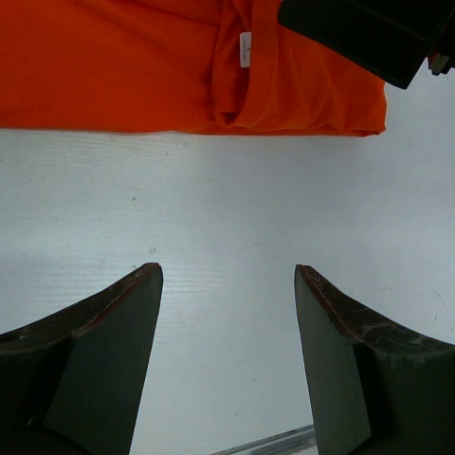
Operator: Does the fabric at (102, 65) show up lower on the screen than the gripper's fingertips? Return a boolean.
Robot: false
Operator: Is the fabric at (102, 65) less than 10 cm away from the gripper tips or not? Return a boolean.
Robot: false
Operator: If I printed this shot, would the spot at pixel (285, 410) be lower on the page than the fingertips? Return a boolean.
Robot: true
